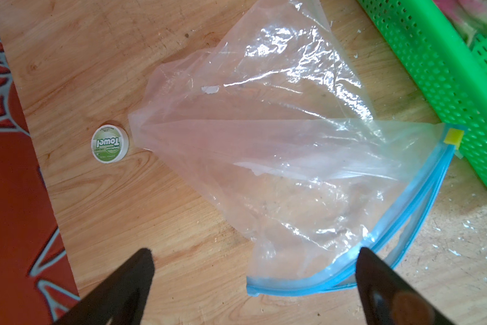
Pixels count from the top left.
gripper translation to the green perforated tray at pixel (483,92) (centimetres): 17.6 to the right, 4.7 up and 9.4 forward
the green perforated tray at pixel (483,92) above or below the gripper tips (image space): above
